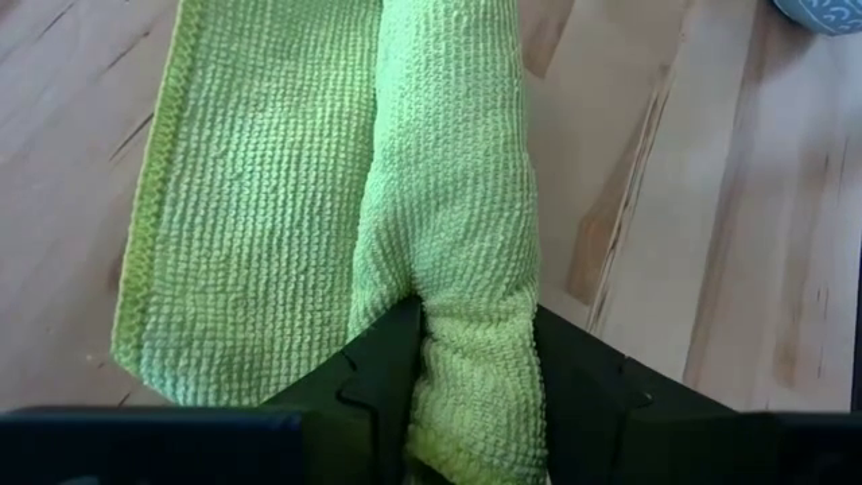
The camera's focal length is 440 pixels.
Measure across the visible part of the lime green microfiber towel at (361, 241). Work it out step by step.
Real size ≈ 8.1 cm
Edge pixels: (129, 241), (536, 241)
Size in the image = 536 - 129 = 407 px
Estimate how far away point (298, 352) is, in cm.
9.2
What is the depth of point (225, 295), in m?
0.089
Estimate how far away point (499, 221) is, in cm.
9.3
